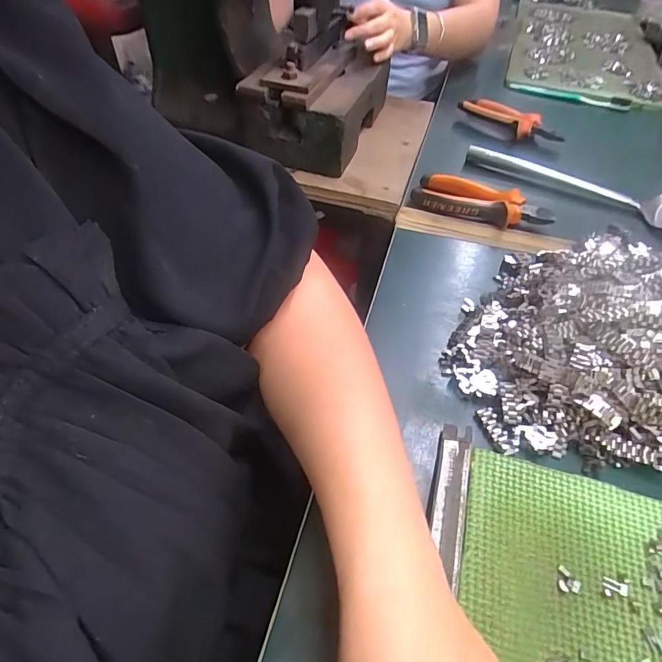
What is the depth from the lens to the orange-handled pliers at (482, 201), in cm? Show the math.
Edges: (412, 188), (554, 218)
Physical size across the line of sight ≈ 16.0 cm
Size in the image = √((554 - 412)² + (218 - 188)²) = 145 px
Focal length ≈ 450 px
Distance from the camera = focal length · physical size / size in the image = 450 · 16.0 / 145 = 49.7 cm
